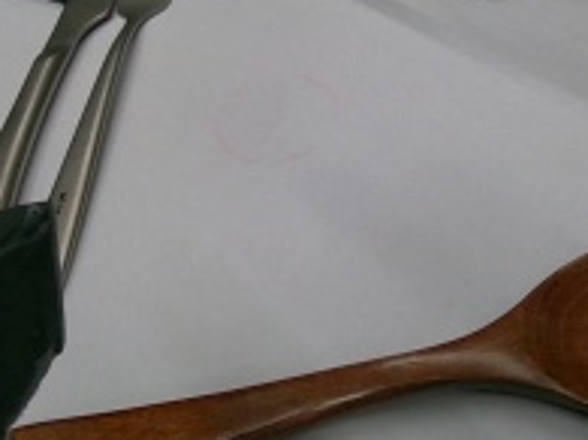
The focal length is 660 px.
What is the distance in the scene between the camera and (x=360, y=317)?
0.519 feet

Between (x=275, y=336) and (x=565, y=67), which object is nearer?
(x=275, y=336)

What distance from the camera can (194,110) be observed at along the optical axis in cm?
21.6

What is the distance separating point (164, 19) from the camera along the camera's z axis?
25.2 cm

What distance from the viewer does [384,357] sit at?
5.72 inches

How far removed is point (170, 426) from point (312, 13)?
0.511 ft

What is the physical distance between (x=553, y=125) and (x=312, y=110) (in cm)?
7.2

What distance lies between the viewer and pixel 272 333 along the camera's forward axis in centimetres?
16.0

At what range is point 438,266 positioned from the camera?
16.3 cm

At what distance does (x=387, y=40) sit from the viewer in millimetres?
220

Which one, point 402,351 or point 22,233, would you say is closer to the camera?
point 22,233

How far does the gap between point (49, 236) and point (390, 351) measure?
3.59 inches

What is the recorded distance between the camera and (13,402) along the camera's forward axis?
0.252 feet

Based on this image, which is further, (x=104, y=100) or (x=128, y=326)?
(x=104, y=100)

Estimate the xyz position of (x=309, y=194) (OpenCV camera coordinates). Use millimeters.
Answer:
(4, -7, 185)

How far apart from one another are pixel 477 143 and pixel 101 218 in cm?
11.2

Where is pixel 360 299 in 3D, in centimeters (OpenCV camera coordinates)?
(1.6, 1.9, 16.1)
